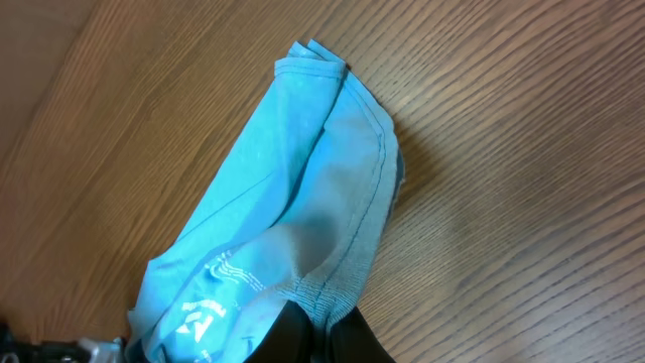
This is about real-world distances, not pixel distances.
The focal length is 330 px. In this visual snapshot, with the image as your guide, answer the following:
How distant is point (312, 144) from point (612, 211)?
256mm

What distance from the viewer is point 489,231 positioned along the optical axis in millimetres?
285

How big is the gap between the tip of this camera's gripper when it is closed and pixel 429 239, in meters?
0.23

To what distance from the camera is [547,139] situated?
0.26 m

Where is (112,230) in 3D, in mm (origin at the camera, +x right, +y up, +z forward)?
(-296, -72, 463)

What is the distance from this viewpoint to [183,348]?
0.42 metres

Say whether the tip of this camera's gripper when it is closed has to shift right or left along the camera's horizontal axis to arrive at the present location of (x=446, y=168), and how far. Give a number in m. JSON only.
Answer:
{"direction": "right", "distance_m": 0.114}

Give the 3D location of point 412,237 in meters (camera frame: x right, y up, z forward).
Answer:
(0.088, -0.054, 0.309)

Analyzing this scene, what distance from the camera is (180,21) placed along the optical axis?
388 millimetres

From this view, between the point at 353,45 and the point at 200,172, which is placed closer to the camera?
the point at 353,45

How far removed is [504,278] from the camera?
28.3 cm

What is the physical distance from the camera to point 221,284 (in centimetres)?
38.6

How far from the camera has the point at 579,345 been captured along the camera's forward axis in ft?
0.88

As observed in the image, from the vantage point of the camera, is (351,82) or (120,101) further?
(120,101)

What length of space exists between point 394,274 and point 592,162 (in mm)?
187

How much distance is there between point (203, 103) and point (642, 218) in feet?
1.39

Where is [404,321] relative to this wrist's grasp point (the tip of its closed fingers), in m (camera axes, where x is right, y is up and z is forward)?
(0.084, -0.103, 0.225)

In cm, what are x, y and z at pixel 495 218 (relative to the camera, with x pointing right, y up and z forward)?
(15.2, -3.3, 28.2)

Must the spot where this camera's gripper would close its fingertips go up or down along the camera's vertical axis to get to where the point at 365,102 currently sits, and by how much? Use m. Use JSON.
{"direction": "up", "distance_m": 0.109}

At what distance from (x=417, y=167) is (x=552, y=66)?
131 mm

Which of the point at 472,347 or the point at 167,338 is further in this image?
the point at 167,338

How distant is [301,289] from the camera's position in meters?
0.08

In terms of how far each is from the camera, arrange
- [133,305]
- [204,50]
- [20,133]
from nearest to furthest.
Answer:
[204,50] → [133,305] → [20,133]

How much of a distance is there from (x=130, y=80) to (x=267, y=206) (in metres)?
0.26

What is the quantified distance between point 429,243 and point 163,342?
363 mm

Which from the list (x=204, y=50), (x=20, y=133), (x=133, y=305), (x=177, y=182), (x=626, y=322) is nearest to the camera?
(x=626, y=322)

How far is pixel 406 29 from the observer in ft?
0.97
